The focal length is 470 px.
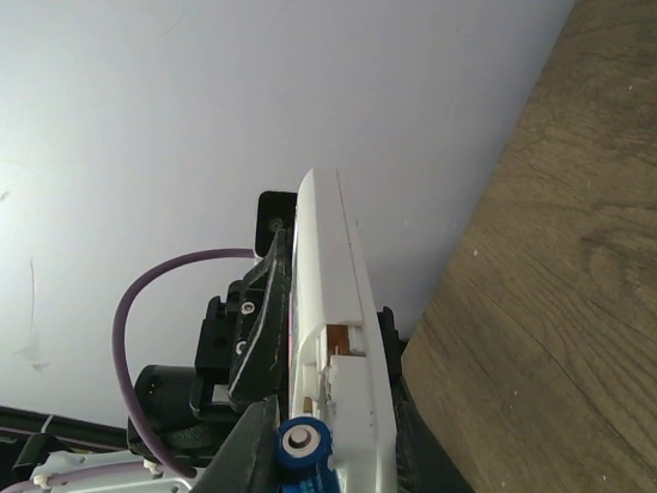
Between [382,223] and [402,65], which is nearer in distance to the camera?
[402,65]

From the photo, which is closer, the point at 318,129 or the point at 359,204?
the point at 318,129

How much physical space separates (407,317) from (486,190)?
24.4 cm

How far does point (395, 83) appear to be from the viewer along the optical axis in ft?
1.910

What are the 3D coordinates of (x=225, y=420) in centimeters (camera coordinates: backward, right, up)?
(-22.3, -4.9, -8.4)

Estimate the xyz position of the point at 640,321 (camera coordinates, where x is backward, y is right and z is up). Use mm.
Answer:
(-314, 219, -52)

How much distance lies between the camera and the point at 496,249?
0.515 metres

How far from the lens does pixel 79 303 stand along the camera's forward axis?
66.3 cm

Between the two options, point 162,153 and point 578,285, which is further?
point 162,153

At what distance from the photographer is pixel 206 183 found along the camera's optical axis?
2.007ft

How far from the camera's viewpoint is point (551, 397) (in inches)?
14.66

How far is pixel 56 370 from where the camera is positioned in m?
0.702

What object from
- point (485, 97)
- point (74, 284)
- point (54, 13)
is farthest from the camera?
point (74, 284)

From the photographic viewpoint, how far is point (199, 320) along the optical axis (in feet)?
2.256

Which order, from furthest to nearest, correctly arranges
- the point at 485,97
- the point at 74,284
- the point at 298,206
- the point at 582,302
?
the point at 74,284 → the point at 485,97 → the point at 582,302 → the point at 298,206

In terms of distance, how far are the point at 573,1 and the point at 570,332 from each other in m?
0.429

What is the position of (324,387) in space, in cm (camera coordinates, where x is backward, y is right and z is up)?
(-9.0, -0.1, -2.7)

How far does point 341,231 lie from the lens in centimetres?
13.5

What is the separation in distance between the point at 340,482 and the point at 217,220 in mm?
579

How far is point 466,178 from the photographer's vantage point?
639 mm

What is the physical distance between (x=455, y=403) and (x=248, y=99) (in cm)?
42.9

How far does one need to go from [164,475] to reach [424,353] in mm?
362

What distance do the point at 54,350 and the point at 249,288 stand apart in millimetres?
604
